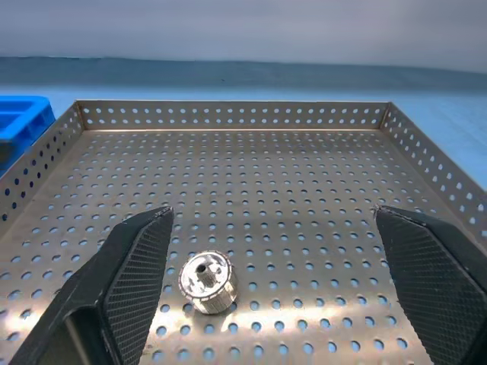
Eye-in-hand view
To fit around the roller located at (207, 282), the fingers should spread 34 mm.
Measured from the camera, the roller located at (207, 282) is 190 mm away.
